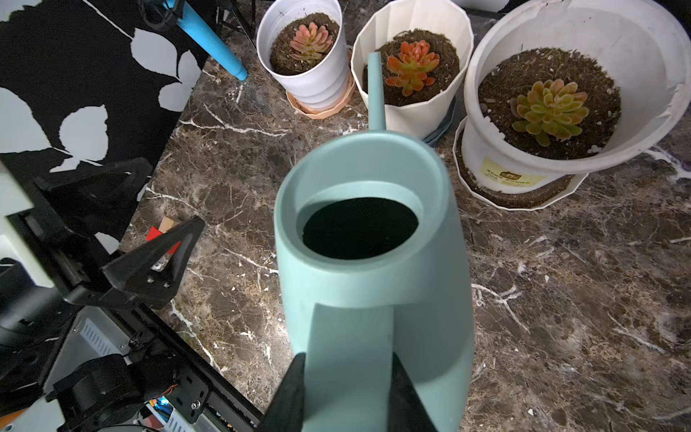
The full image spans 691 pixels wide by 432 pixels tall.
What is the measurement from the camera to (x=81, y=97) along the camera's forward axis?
44.4cm

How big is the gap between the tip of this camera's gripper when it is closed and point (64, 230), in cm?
25.2

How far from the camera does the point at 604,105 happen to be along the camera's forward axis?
0.817 ft

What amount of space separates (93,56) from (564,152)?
739 mm

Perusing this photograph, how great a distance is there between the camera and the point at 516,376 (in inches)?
12.34

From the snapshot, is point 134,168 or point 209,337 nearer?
point 134,168

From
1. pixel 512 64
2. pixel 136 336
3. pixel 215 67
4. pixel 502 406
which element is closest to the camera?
pixel 512 64

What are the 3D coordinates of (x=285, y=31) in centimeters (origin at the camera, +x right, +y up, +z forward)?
(-8.9, 27.8, 37.7)

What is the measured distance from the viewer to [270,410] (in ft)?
0.206

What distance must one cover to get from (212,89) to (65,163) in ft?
0.991

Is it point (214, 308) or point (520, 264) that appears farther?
point (214, 308)

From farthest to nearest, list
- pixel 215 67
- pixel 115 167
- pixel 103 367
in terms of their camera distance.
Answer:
pixel 215 67 > pixel 103 367 > pixel 115 167

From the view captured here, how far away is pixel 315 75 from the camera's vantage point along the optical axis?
0.332 meters

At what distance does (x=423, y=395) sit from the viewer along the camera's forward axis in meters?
0.096

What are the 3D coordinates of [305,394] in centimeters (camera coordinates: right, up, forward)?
(-1.1, -4.6, 7.0)

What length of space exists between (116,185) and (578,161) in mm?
449

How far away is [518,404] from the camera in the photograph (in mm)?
309

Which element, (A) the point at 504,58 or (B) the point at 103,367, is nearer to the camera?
(A) the point at 504,58

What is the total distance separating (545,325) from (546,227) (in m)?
0.120

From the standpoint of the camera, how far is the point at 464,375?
0.108 meters

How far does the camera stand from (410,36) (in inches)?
12.75

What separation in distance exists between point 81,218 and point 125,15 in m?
0.444

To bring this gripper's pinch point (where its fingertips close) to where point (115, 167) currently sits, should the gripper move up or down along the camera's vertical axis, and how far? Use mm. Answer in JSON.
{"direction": "up", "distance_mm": 100}

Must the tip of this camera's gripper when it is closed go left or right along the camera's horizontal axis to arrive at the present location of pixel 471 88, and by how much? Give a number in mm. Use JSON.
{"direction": "right", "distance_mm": 127}

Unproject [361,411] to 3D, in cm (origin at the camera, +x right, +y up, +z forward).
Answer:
(0.5, -4.8, 6.6)

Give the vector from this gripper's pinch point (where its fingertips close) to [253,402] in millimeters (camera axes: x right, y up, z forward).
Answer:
(-150, -231, 310)

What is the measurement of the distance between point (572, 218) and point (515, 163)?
6.96 inches
